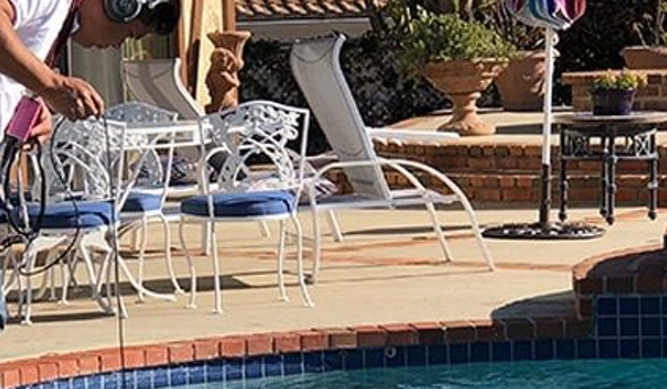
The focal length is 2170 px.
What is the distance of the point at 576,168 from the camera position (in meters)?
14.2

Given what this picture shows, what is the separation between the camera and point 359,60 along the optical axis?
71.2 ft

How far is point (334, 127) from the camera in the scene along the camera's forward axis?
1072 centimetres

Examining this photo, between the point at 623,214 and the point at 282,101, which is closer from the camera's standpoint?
the point at 623,214

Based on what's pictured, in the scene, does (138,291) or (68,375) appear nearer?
(68,375)

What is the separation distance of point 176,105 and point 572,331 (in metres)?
4.03

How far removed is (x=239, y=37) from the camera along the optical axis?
16968 mm

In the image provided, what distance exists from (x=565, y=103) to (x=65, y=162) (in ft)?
31.5

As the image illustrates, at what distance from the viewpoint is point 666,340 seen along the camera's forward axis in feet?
29.1

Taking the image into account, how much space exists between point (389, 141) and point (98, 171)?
17.3ft

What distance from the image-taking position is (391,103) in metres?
21.7

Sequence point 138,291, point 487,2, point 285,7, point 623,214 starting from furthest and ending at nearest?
1. point 285,7
2. point 487,2
3. point 623,214
4. point 138,291

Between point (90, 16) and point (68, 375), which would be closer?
point (90, 16)

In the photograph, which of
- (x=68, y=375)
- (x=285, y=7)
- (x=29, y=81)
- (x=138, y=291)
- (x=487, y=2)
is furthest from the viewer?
(x=285, y=7)

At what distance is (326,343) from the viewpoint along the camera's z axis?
827 centimetres

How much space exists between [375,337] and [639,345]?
3.85 ft

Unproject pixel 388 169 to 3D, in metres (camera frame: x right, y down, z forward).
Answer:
(0.38, -0.17, 15.43)

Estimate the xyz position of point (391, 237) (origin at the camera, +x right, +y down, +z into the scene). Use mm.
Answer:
(316, 239, 11938)

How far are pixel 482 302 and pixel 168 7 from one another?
4.23 m

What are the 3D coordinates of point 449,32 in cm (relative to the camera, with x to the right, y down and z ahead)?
(90, -125, 1694)

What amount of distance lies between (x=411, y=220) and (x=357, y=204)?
269 centimetres

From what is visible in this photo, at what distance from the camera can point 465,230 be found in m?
12.1

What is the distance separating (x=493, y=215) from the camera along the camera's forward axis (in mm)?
13161
